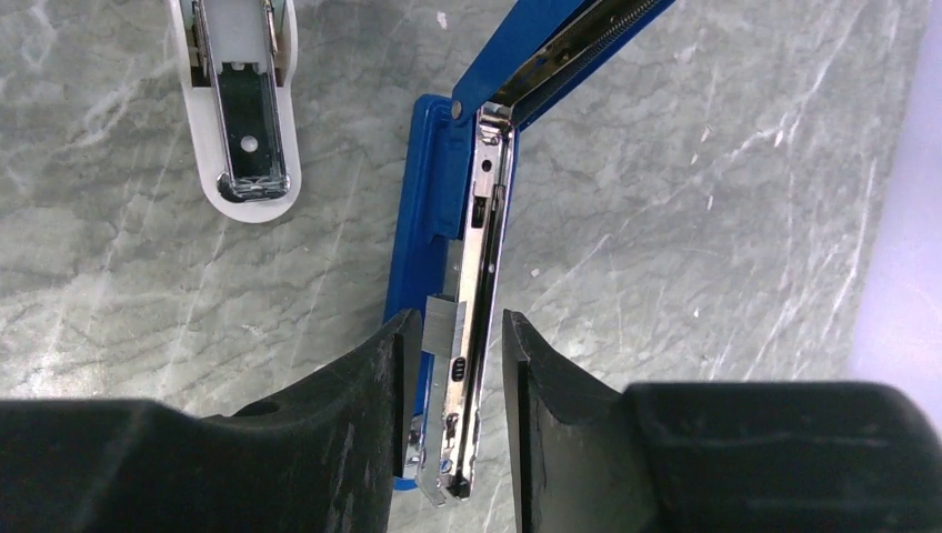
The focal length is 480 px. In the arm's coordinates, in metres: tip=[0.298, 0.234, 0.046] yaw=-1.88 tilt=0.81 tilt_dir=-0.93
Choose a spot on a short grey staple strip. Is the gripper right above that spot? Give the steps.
Short grey staple strip: at (444, 324)
Spot straight below the gripper: (441, 311)
Error right in the image ≈ 0.002 m
Error up in the image ≈ -0.005 m
Image right, in the arm's axes = (cos(yaw), sin(yaw)) = (cos(-1.88), sin(-1.88)) = (-0.304, -0.953)
Image up, in the arm's axes = (-sin(yaw), cos(yaw)) = (0.953, -0.304)
Move = error right × image right + error up × image up = 0.002 × (-0.304, -0.953) + (-0.005) × (0.953, -0.304) = (-0.005, 0.000) m
Goal = tip + move = (0.298, 0.234) + (-0.005, 0.000) = (0.293, 0.234) m
Distance to move = √((-0.005)² + 0.000²) = 0.005 m
Lined up (within 0.02 m)? 0.005 < 0.02, so yes
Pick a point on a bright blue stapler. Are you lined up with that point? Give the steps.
Bright blue stapler: at (428, 238)
Spot straight below the gripper: (441, 311)
Error right in the image ≈ 0.004 m
Error up in the image ≈ 0.021 m
Image right, in the arm's axes = (cos(yaw), sin(yaw)) = (cos(-1.88), sin(-1.88)) = (-0.304, -0.953)
Image up, in the arm's axes = (-sin(yaw), cos(yaw)) = (0.953, -0.304)
Move = error right × image right + error up × image up = 0.004 × (-0.304, -0.953) + 0.021 × (0.953, -0.304) = (0.019, -0.010) m
Goal = tip + move = (0.298, 0.234) + (0.019, -0.010) = (0.317, 0.224) m
Distance to move = √(0.019² + (-0.010)²) = 0.021 m
Lined up (within 0.02 m)? 0.021 ≥ 0.02, so no
